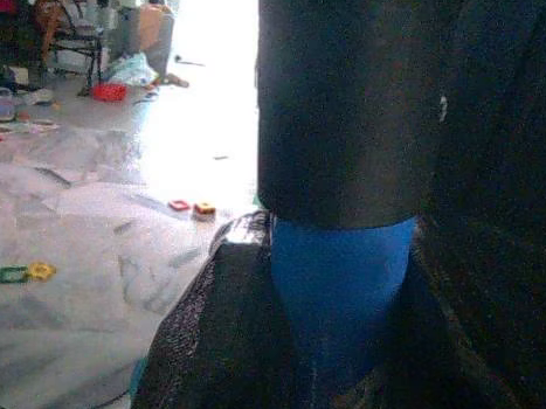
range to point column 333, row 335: 2.8 in
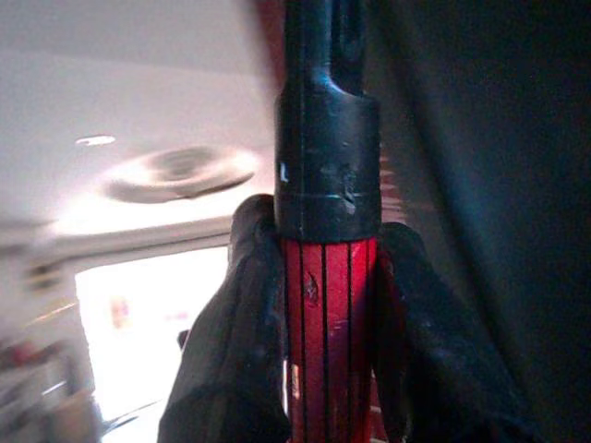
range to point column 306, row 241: 2.9 in
